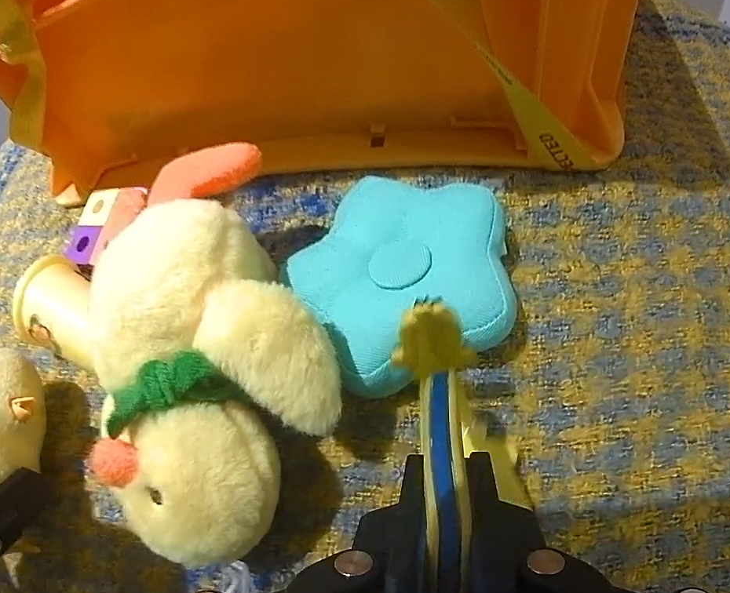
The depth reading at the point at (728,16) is 11 in.
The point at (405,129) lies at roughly 8 in from the camera.
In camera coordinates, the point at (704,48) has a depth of 8 in.
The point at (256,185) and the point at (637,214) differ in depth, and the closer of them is the point at (637,214).
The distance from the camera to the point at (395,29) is 6 in.
